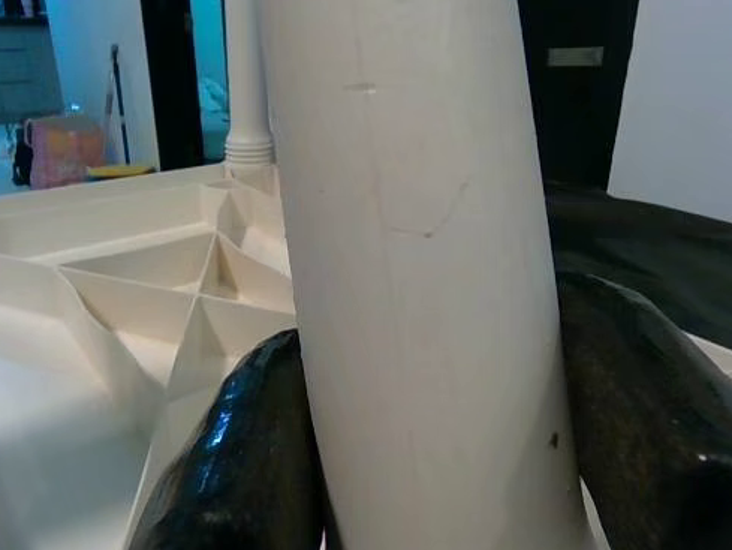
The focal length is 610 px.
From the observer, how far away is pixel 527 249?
0.075 metres

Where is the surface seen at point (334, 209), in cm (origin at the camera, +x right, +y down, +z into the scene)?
(-0.4, -0.8, 7.2)

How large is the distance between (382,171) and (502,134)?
0.052 feet

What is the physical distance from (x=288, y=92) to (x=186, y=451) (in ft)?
0.143

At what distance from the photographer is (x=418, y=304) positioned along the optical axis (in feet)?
0.230

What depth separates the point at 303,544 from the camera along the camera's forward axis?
0.072m

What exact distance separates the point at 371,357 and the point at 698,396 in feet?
0.114

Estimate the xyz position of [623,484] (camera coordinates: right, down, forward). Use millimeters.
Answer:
(28, 23, 67)

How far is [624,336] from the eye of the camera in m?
0.071

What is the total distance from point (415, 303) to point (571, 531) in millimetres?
37

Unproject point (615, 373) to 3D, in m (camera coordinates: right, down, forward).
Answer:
(0.028, 0.011, 0.068)

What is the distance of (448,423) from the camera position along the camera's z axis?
0.071 m

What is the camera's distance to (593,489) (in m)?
0.074

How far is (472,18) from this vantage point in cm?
7.0

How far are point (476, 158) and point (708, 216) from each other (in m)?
0.636

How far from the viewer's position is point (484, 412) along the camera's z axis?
7.2 cm

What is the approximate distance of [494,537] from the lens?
0.074 meters
